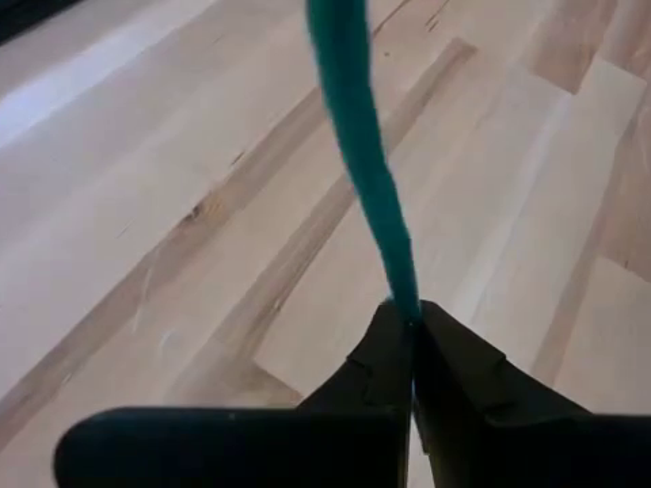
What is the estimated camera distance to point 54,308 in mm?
175

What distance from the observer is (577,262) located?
0.21m

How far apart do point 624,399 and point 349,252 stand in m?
0.14

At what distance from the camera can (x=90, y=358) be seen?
0.550 feet

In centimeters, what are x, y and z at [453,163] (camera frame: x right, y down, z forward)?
(6.9, -4.4, 23.3)

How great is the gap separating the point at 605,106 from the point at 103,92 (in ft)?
0.97

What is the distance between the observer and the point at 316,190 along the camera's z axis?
21.5 centimetres

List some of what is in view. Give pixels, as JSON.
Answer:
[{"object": "single teal strand", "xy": [361, 149]}]

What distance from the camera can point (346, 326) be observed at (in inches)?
7.22

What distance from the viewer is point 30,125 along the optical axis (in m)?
0.21

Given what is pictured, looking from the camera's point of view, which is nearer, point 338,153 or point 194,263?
point 194,263

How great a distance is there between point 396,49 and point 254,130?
112 mm

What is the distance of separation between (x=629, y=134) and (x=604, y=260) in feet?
0.34

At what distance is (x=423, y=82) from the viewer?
261 millimetres

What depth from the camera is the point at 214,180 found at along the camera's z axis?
0.21 meters

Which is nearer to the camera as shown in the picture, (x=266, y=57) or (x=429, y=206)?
(x=429, y=206)

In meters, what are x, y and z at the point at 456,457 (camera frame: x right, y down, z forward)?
(0.020, 0.033, 0.066)
